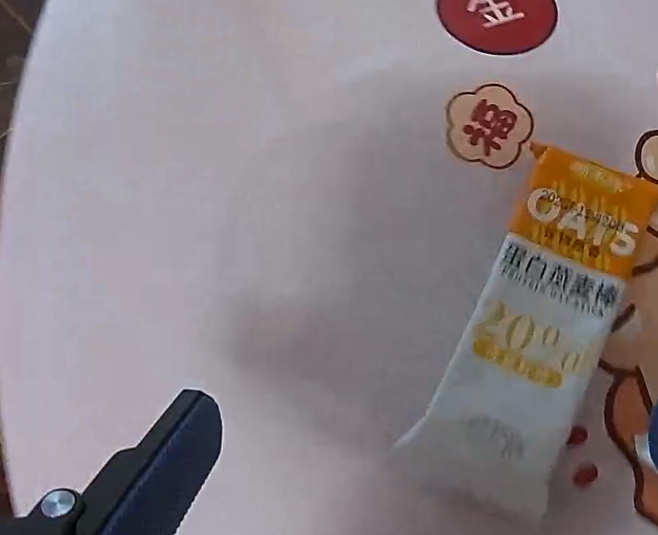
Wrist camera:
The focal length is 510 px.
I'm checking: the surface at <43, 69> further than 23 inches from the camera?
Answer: No.
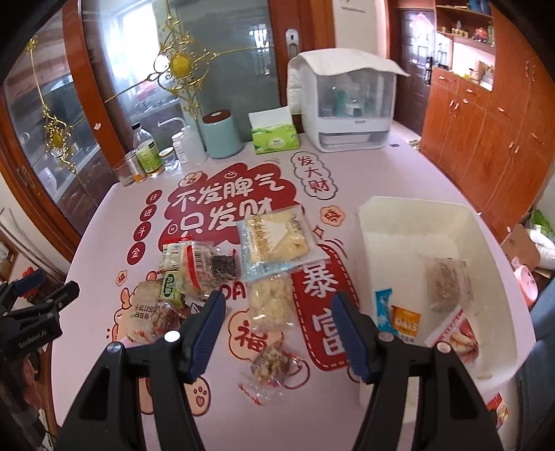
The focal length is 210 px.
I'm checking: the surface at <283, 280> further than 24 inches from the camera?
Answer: No.
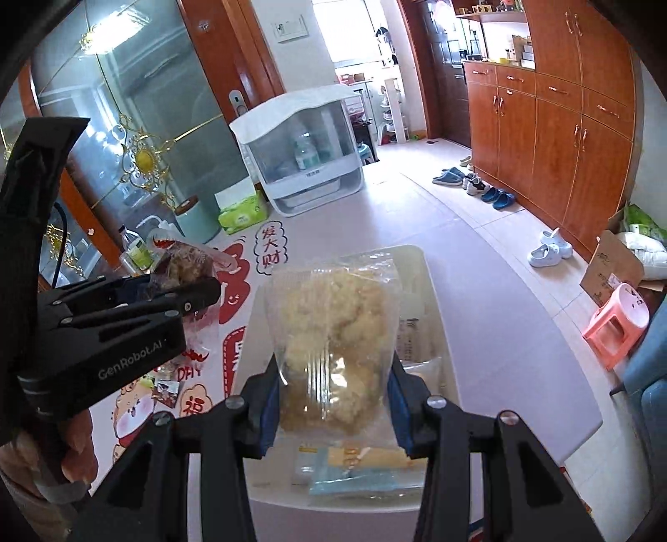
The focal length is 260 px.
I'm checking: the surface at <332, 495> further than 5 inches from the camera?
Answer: Yes.
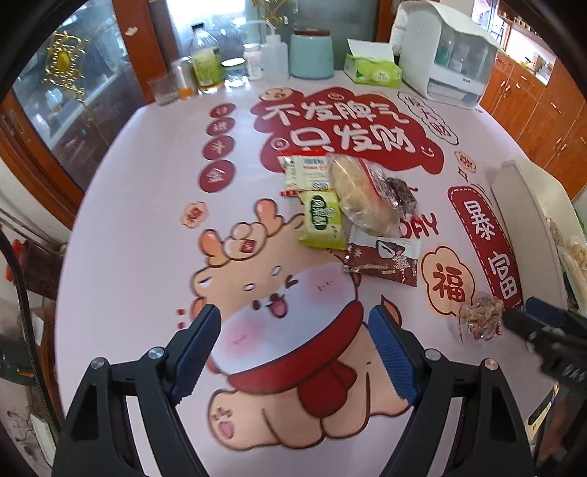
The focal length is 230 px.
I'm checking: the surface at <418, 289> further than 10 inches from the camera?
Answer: No.
